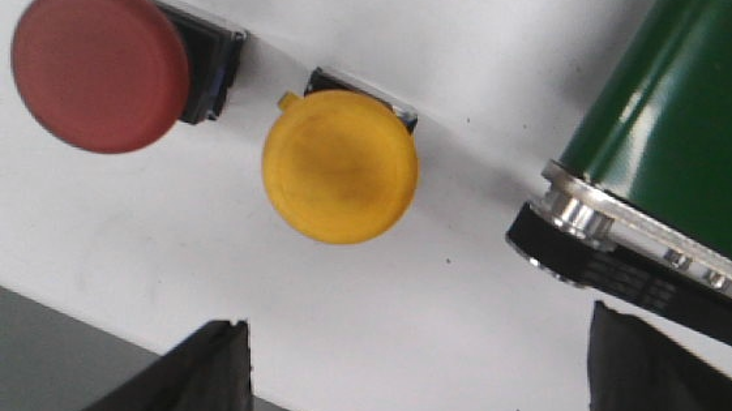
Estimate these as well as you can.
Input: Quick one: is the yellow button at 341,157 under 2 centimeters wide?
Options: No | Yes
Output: No
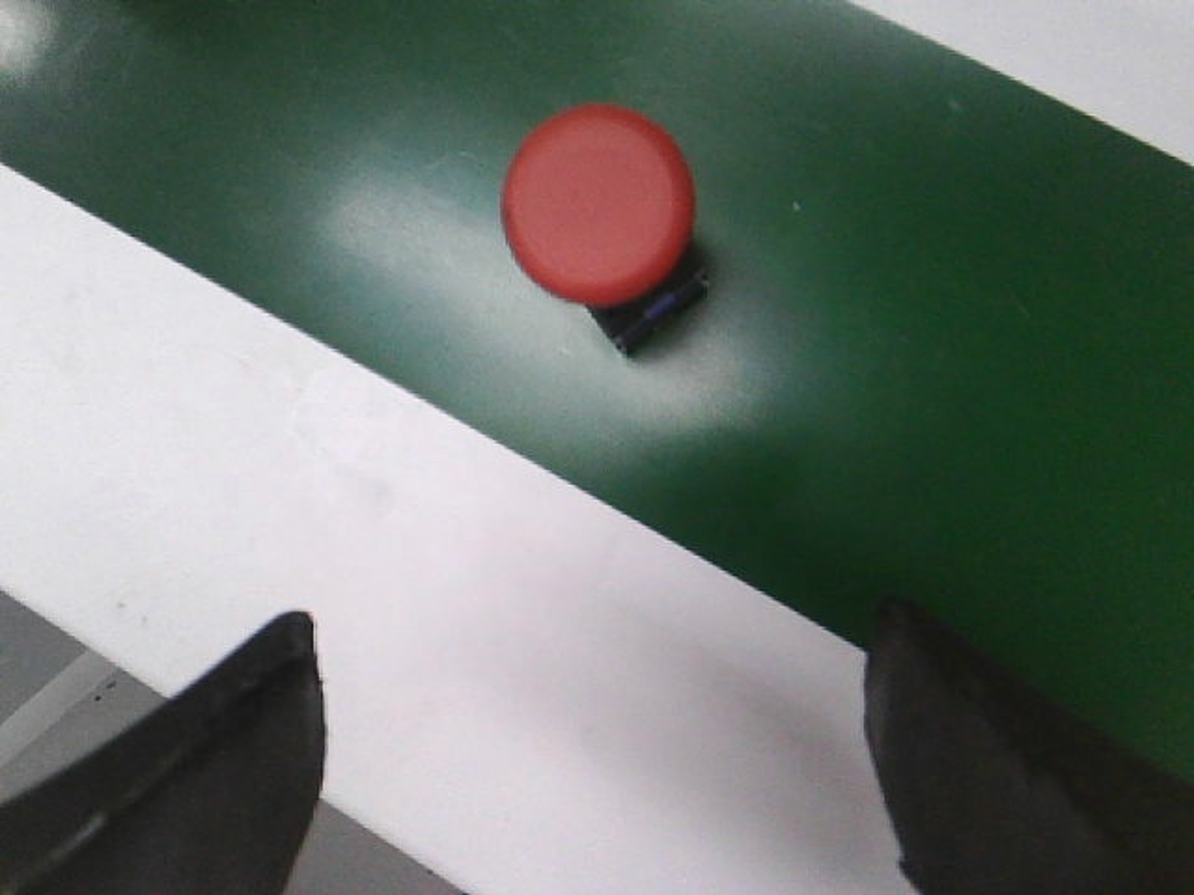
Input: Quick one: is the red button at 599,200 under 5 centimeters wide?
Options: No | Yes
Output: Yes
